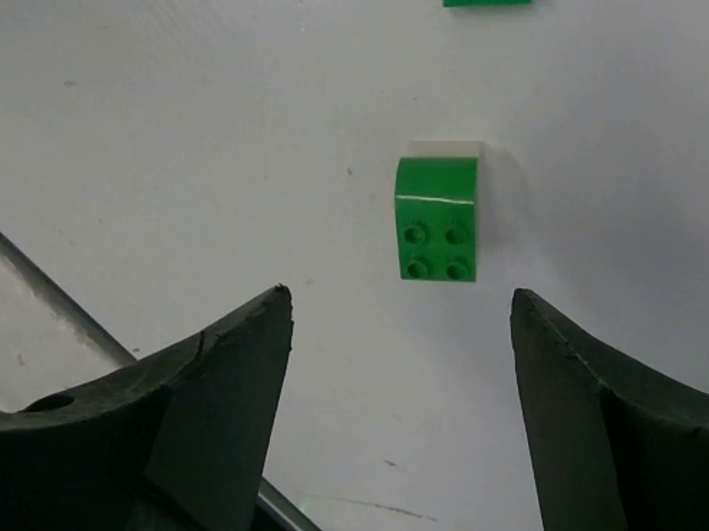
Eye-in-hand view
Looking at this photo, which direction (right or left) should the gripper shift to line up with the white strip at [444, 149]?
Right
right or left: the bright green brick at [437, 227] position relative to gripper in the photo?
Right
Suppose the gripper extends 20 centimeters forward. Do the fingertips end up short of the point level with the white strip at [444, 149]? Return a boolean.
False
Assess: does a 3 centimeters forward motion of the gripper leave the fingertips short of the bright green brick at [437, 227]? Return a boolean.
True
